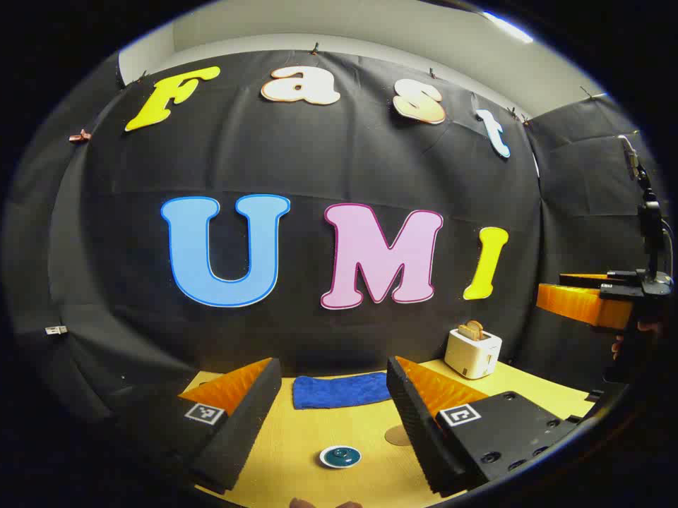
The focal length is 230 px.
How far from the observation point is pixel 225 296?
0.503 metres

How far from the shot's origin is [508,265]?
2.281 ft

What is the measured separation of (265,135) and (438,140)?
0.531m

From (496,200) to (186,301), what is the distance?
1.032m

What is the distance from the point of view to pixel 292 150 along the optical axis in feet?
1.734

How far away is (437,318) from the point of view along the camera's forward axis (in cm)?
69.3

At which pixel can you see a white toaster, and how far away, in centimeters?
(473,351), 57.9 centimeters

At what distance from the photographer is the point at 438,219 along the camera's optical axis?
0.618m

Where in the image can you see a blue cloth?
(340, 390)

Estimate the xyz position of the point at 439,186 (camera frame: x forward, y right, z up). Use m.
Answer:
(0.615, 0.303, 0.231)

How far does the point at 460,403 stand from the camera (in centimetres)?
6.9

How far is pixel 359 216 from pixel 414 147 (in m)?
0.315

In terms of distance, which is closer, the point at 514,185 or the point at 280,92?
the point at 280,92

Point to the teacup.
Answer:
(340,457)

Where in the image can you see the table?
(294, 451)

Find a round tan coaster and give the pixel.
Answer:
(399, 435)

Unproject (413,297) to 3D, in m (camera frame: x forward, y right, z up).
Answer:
(0.635, 0.218, -0.143)

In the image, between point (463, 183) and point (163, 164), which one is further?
point (463, 183)

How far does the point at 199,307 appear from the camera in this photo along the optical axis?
0.508m

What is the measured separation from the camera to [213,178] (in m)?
0.483

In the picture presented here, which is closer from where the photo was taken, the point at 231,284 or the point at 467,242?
the point at 231,284

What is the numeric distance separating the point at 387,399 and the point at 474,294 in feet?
1.624
